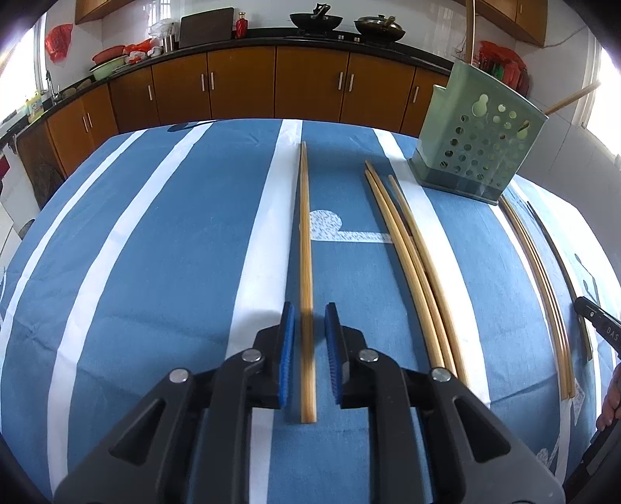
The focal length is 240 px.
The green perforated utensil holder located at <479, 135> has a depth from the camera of 17.3 centimeters.
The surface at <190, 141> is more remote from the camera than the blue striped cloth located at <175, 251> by 10.8 centimeters.
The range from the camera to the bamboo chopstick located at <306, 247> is 15.9 centimeters.
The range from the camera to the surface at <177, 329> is 11.6 centimeters.
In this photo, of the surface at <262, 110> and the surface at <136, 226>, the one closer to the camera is the surface at <136, 226>.
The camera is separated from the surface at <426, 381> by 6.4 centimeters.
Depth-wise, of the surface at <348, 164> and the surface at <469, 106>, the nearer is the surface at <469, 106>.
